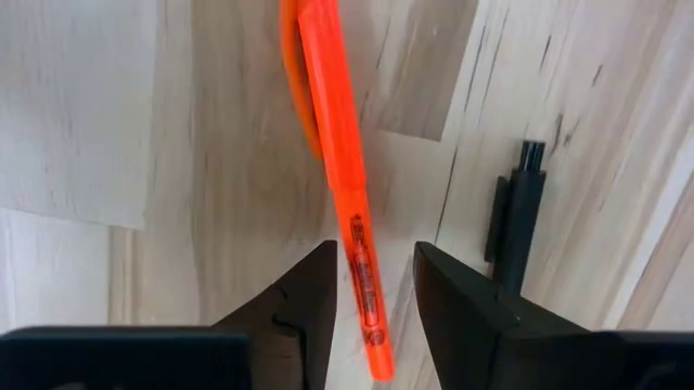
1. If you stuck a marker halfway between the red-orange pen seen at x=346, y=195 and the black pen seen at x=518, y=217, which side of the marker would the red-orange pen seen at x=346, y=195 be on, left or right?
left
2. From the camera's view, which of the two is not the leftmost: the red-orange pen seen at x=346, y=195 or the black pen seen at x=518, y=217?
the black pen
